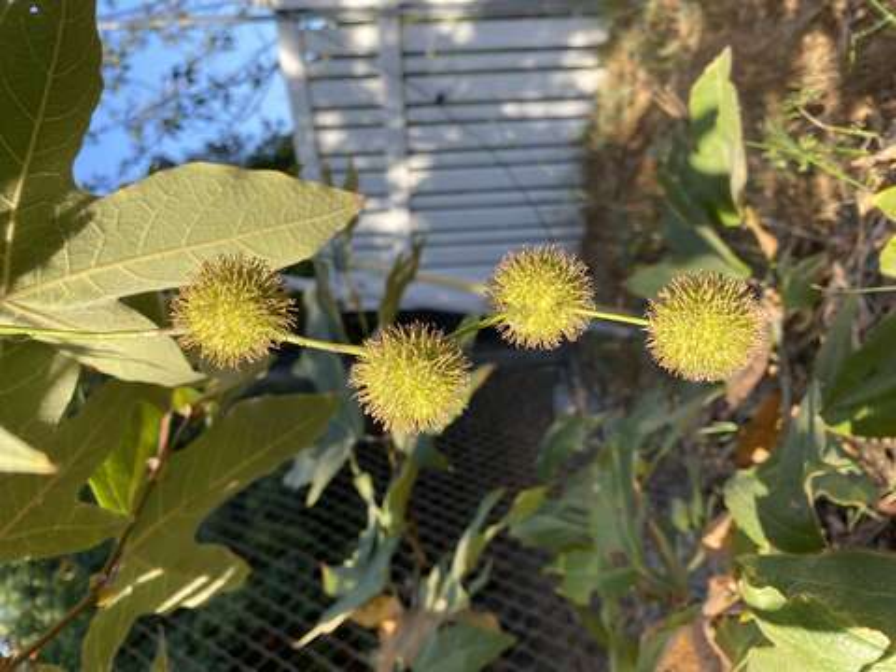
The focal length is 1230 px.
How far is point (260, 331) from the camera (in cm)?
30.8
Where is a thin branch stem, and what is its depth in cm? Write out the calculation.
Location: (323, 346)
Opposite edges: (284, 338), (363, 351)
Size in pixels = √((363 − 284)² + (351 − 338)²) = 80 px
Actual size ≈ 1.9 cm
Distance = focal length × actual size ÷ size in pixels = 1230 × 1.9 ÷ 80 = 29.2 cm
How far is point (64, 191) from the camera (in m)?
0.319
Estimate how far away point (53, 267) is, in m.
0.321
